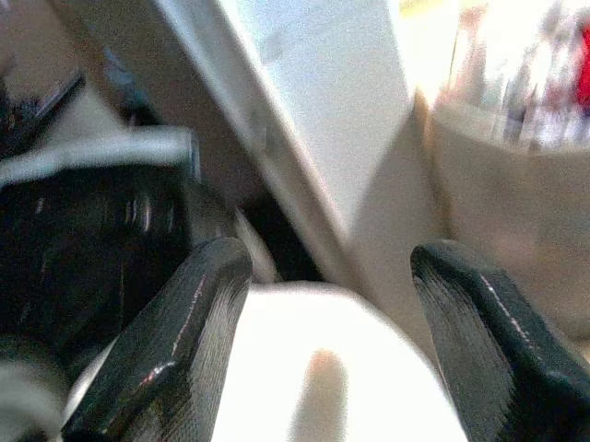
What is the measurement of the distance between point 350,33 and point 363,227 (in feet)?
0.797

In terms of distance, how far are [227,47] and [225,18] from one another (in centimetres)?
2.2

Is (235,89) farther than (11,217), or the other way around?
(235,89)

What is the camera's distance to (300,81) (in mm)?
362

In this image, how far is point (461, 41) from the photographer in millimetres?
336

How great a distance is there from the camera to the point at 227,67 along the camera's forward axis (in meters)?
0.327

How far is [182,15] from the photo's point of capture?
296mm

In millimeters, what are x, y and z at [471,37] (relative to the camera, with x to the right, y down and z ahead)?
(155, -167, 327)

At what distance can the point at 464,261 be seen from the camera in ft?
0.258

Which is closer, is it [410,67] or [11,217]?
[11,217]

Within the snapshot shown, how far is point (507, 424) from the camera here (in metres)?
0.063

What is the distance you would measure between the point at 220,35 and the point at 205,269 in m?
0.292

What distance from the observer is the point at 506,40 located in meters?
0.308

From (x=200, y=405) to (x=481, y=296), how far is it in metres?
0.055

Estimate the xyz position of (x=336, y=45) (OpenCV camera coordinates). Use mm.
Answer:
(37, -170, 350)

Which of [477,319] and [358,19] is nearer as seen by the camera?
[477,319]

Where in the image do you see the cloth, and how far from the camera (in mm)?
[313, 369], 131 mm

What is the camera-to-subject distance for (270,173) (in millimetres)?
411
